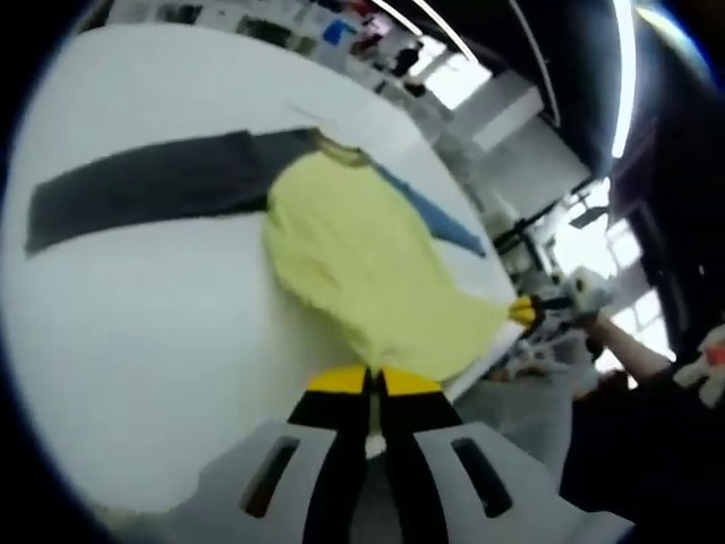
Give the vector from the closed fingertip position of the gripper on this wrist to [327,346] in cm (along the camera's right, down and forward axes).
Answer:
(-3.9, 2.5, 8.8)

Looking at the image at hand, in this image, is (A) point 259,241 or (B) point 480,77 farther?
(B) point 480,77

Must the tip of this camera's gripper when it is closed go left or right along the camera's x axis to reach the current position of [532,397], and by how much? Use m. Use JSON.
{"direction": "right", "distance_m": 0.246}

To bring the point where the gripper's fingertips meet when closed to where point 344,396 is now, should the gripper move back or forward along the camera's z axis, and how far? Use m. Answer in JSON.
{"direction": "back", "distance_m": 0.037}

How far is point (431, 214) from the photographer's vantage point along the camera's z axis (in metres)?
0.53

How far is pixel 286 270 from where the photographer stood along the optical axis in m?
0.22

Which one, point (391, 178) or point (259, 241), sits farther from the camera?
point (391, 178)

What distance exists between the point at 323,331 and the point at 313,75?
80.9 centimetres

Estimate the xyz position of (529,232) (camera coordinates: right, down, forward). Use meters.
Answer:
(0.602, -0.122, 0.776)

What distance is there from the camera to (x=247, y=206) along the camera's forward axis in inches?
8.93

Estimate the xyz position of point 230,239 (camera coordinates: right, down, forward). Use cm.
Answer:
(-13.5, -2.4, 20.1)

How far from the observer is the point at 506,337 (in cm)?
50.9

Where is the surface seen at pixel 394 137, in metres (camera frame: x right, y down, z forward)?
(0.074, -0.414, 0.708)

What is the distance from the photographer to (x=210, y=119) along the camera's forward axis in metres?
0.24

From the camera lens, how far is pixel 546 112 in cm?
310.7

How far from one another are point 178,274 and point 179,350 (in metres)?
0.06

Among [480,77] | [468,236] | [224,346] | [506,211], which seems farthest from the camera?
[480,77]

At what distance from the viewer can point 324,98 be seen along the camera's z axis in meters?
0.53

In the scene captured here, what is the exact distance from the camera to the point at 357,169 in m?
0.42

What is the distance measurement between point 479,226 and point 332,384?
848mm

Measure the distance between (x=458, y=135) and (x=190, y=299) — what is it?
397.7 centimetres

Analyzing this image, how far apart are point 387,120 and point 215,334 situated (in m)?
0.88

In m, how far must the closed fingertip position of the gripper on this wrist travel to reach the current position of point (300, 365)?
0.09

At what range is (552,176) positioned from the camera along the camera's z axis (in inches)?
134.67

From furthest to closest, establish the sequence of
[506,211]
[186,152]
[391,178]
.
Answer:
1. [506,211]
2. [391,178]
3. [186,152]

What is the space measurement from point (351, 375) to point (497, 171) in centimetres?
520.8

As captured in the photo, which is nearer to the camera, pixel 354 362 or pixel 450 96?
pixel 354 362
